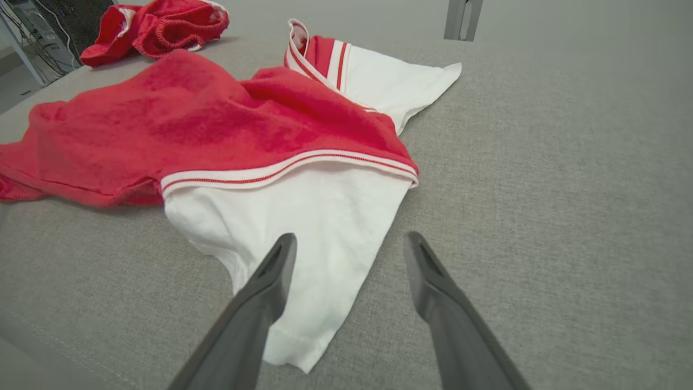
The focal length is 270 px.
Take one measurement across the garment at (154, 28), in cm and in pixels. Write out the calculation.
Actual span ~ 19.7 cm
Opposite edges: (98, 36), (228, 19)
Span in pixels = sqrt((228 - 98)**2 + (36 - 19)**2) = 131 px
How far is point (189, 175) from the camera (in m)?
0.15
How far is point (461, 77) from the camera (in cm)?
26.4
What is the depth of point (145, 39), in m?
0.35
